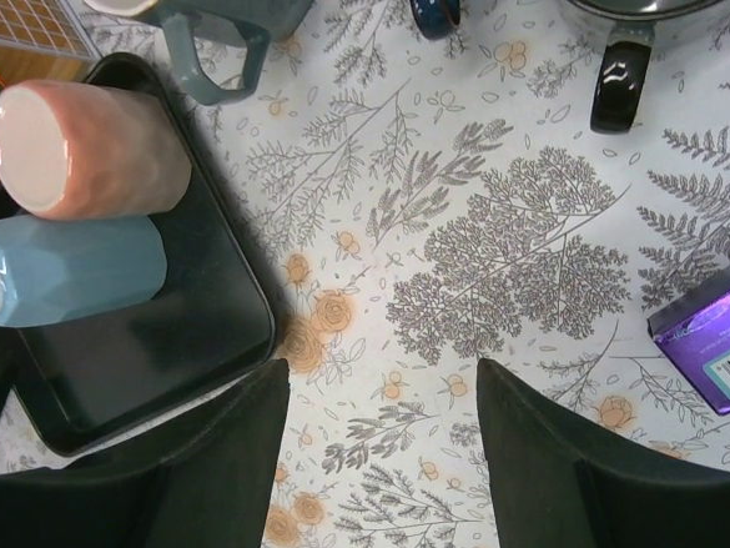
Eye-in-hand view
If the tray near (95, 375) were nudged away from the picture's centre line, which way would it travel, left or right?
left
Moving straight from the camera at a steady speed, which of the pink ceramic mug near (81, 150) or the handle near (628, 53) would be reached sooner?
the handle
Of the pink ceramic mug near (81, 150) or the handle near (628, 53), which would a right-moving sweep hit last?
the handle
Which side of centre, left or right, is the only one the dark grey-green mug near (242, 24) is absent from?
right
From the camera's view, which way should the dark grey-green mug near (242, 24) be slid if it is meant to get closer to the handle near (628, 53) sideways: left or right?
right
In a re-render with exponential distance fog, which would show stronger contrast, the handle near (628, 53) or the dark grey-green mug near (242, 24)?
the handle
